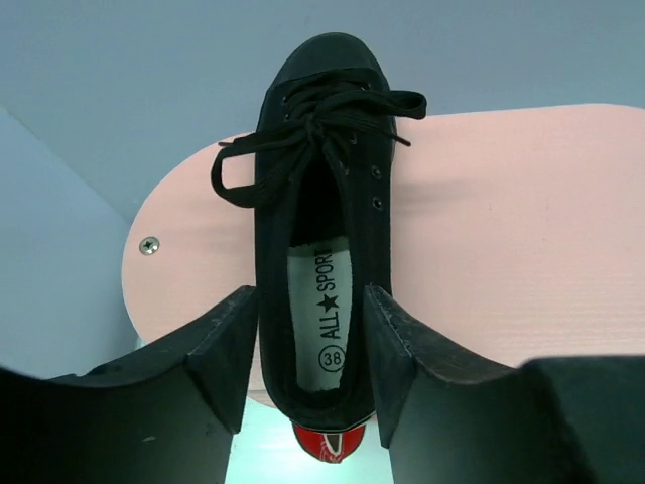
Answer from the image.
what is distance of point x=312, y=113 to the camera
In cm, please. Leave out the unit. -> 20.6
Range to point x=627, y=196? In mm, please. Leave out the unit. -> 236
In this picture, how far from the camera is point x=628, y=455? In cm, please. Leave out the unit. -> 3.4
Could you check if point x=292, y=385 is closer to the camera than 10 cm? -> No.
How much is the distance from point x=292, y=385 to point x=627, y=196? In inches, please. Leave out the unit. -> 8.9
